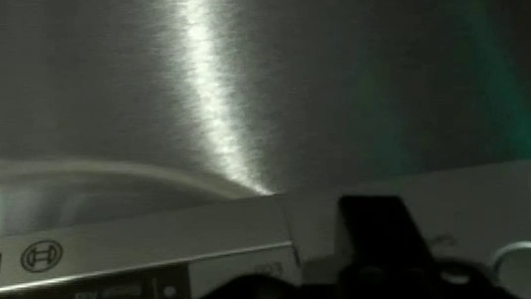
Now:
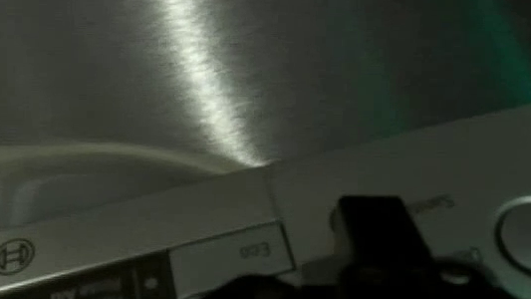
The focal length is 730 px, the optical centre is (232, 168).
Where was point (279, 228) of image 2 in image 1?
[292, 251]
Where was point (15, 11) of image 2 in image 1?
[54, 34]
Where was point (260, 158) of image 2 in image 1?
[274, 188]
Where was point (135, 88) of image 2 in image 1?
[163, 114]
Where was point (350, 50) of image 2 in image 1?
[367, 96]
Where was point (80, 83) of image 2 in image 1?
[111, 105]
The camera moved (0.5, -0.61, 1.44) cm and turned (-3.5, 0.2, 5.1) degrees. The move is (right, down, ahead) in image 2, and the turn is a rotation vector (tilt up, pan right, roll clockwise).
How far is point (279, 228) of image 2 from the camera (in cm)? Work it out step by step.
In image 1: (292, 251)
Lens distortion: small
Without the rotation = (292, 251) rotated by (3.5, -0.2, -5.1) degrees = (294, 201)
Parallax in y = 201 - 228 = -27 px
Pixels from centre = 201 - 168 = 33 px
Depth = (focal length * move down - pixels from centre * move ahead) / parallax = (730 * (-0.61) - 33 * 1.44) / (-27) = (-445.3 - 47.52) / (-27) = -492.82 / (-27) = 18.3 cm
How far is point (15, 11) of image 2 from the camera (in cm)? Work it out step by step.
In image 1: (54, 34)
Lens distortion: small
Without the rotation = (54, 34) rotated by (3.5, -0.2, -5.1) degrees = (36, 4)
Parallax in x = 36 - 15 = 21 px
Pixels from centre = 36 - 232 = -196 px
Depth = (focal length * move right - pixels from centre * move ahead) / parallax = (730 * 0.5 - (-196) * 1.44) / 21 = (365 - (-282.24)) / 21 = 647.24 / 21 = 30.8 cm
